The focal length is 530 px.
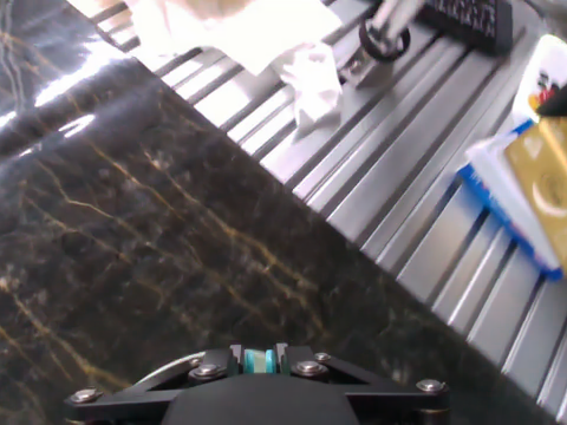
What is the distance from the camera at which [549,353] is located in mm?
488

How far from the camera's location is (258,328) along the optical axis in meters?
0.401

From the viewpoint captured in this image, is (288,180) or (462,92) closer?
(288,180)

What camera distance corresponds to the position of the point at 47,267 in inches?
14.55

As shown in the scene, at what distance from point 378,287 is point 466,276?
9.6 centimetres

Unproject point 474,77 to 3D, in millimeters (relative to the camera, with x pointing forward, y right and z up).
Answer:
(651, 230, 163)

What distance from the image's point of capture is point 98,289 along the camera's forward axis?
374 mm

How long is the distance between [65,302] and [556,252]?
411 mm

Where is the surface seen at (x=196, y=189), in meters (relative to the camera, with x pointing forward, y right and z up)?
(0.441, -0.072, 0.019)

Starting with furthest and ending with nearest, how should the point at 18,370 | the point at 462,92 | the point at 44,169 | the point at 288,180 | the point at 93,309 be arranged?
the point at 462,92
the point at 288,180
the point at 44,169
the point at 93,309
the point at 18,370

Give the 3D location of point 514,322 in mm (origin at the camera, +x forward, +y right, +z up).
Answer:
(491, 208, -100)

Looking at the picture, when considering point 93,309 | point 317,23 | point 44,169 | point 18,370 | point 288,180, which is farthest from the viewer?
point 317,23

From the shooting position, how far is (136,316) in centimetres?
37.4

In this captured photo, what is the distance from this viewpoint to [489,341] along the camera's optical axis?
471 mm

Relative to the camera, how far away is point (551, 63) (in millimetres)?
658

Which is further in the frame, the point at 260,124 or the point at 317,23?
the point at 317,23

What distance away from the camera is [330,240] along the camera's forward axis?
0.462 meters

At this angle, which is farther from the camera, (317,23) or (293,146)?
(317,23)

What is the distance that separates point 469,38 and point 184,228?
45.8 cm

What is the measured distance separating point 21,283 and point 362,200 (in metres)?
0.293

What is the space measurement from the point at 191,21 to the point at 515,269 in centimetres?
39.6

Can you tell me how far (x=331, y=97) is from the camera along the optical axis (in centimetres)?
52.9

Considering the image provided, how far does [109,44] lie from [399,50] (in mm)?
296
